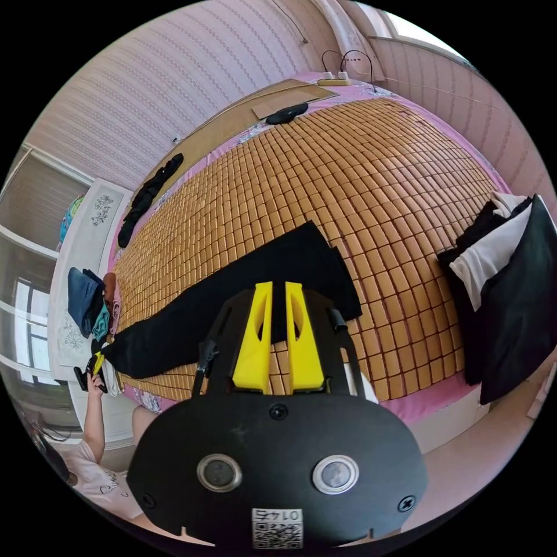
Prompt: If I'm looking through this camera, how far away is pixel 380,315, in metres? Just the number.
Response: 0.233

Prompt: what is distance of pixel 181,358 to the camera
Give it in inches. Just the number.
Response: 15.0

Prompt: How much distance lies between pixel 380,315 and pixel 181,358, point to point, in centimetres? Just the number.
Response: 48.5

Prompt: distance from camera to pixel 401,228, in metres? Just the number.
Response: 0.239

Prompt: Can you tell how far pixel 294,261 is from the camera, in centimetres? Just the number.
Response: 31.3

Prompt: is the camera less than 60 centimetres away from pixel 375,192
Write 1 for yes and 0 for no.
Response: 1

